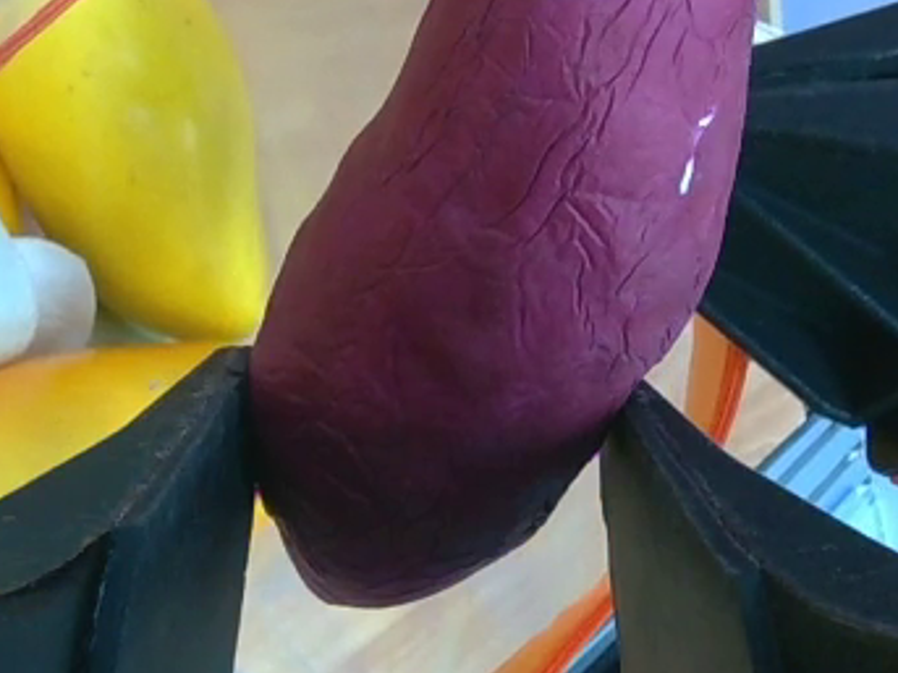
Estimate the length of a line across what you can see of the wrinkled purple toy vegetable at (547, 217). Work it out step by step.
Actual span ≈ 4.4 cm
Endpoints: (372, 123), (697, 297)
Span in pixels = sqrt((697 - 372)^2 + (297 - 123)^2) = 369 px
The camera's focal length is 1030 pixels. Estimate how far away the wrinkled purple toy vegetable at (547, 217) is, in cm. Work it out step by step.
Distance from the camera = focal length * actual span / span in pixels = 1030 * 4.4 / 369 = 12.3 cm
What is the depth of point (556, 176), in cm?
11.3
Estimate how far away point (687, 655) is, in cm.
9.7
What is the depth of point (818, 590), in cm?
7.3
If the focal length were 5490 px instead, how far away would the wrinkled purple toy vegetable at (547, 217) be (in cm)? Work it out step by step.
Distance from the camera = focal length * actual span / span in pixels = 5490 * 4.4 / 369 = 65.5 cm
